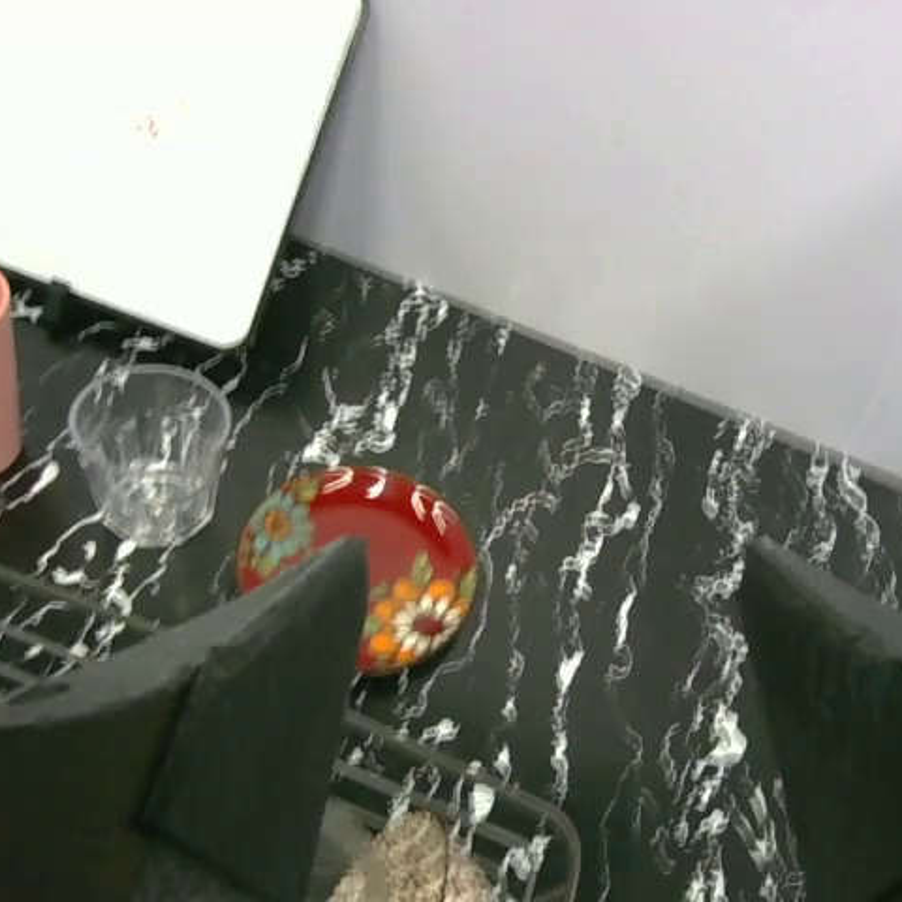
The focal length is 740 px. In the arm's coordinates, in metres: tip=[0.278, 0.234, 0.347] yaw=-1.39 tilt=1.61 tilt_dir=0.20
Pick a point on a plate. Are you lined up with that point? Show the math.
Plate: pixel (393, 534)
Going straight down, the gripper lands at: (382, 868)
Gap right in the picture: about -0.020 m
Gap up in the picture: about 0.232 m
Picture right, in the arm's axes = (cos(yaw), sin(yaw)) = (cos(-1.39), sin(-1.39)) = (0.180, -0.984)
Picture up, in the arm's axes = (-sin(yaw), cos(yaw)) = (0.984, 0.180)
Move = gap right * picture right + gap up * picture up = -0.020 * (0.180, -0.984) + 0.232 * (0.984, 0.180) = (0.225, 0.061) m
New position = tip + move = (0.278, 0.234) + (0.225, 0.061) = (0.503, 0.295) m
Length of the move = sqrt(0.225^2 + 0.061^2) = 0.233 m
Lined up (within 0.02 m)? 0.233 >= 0.02, so no
